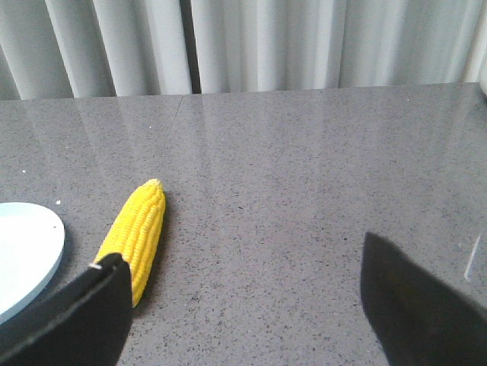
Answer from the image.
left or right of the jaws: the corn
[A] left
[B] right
[A] left
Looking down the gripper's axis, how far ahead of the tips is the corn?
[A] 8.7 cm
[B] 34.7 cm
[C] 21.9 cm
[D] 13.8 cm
[C] 21.9 cm
